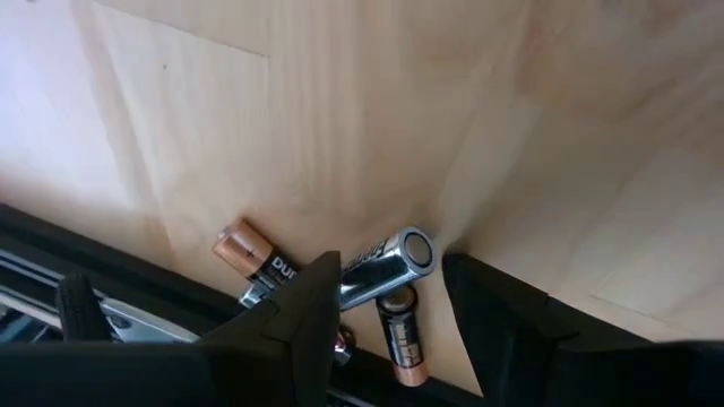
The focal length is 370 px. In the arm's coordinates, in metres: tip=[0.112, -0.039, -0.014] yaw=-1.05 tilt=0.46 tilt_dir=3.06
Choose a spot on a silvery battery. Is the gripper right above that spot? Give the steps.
Silvery battery: at (390, 262)
Going straight down, the gripper lands at: (398, 271)
Gap right in the picture ≈ -0.001 m
Gap up in the picture ≈ 0.010 m
Picture right, in the arm's axes = (cos(yaw), sin(yaw)) = (cos(-1.05), sin(-1.05)) = (0.498, -0.867)
Picture up, in the arm's axes = (-sin(yaw), cos(yaw)) = (0.867, 0.498)
Move = gap right × picture right + gap up × picture up = -0.001 × (0.498, -0.867) + 0.010 × (0.867, 0.498) = (0.008, 0.006) m
Goal = tip + move = (0.112, -0.039) + (0.008, 0.006) = (0.120, -0.033) m
Distance to move = √(0.008² + 0.006²) = 0.010 m
Lined up (within 0.02 m)? 0.010 < 0.02, so yes
